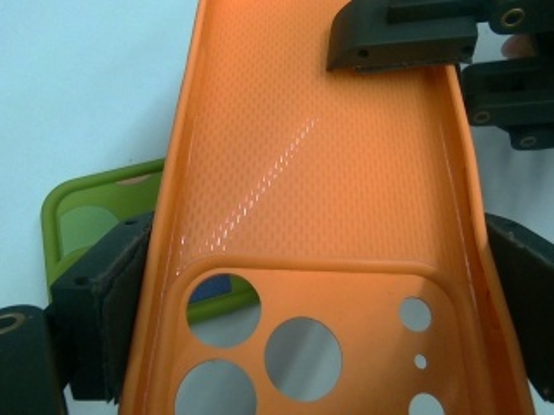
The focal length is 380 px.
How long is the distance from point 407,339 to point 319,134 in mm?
51

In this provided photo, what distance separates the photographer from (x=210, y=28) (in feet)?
0.347

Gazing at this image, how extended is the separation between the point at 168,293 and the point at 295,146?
4.4cm

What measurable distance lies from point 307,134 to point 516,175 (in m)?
0.160

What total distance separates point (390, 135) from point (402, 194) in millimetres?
17

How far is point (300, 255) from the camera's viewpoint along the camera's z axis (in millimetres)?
80

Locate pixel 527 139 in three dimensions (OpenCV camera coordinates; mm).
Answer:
(85, -23, 125)

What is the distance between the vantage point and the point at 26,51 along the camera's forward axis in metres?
0.210

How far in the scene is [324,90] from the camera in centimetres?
9.9

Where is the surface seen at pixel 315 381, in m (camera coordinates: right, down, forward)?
(0.016, 0.072, 0.156)

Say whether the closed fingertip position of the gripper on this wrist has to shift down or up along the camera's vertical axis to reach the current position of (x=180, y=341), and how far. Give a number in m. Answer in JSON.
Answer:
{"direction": "down", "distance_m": 0.019}

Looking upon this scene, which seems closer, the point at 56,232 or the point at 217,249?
the point at 217,249

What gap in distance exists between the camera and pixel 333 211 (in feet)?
0.277

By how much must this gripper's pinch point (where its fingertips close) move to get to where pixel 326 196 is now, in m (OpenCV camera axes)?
(0.001, -0.010, -0.027)

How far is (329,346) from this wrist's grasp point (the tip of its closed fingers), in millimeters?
72

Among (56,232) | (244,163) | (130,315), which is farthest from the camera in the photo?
(56,232)

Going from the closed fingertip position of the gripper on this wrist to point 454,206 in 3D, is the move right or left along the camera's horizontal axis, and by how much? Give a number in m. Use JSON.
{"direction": "right", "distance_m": 0.030}

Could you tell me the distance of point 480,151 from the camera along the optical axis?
0.664 ft

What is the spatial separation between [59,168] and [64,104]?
3.8cm

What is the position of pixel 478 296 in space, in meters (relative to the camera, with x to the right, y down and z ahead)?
(0.041, 0.018, 0.075)

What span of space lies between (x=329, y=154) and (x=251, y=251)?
3.1 centimetres

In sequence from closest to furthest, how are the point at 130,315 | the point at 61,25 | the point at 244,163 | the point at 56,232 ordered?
1. the point at 130,315
2. the point at 244,163
3. the point at 56,232
4. the point at 61,25

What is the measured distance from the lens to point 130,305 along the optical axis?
0.227 feet

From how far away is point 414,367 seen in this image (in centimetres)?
7.1

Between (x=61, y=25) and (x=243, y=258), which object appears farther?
(x=61, y=25)

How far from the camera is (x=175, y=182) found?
0.083 metres

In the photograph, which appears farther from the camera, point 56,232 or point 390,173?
point 56,232
